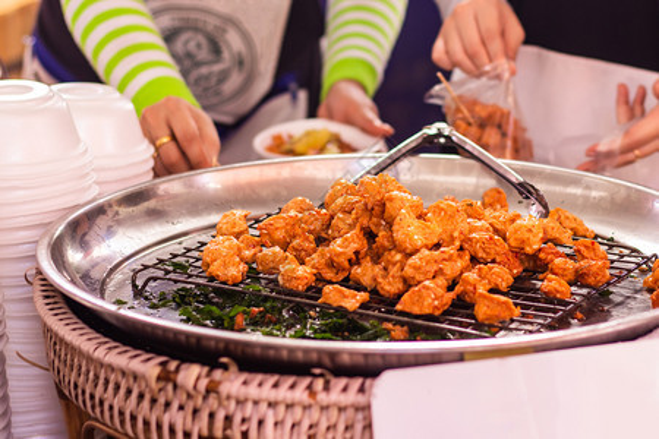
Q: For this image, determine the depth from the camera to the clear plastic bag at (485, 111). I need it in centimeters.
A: 118.8 cm
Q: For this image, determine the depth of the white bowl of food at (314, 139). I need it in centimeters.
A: 132.4 cm
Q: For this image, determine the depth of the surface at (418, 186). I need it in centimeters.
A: 105.1 cm
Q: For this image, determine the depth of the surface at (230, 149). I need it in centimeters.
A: 157.1 cm
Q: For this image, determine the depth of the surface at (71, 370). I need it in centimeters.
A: 77.7 cm
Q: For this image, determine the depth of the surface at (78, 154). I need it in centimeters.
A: 92.3 cm
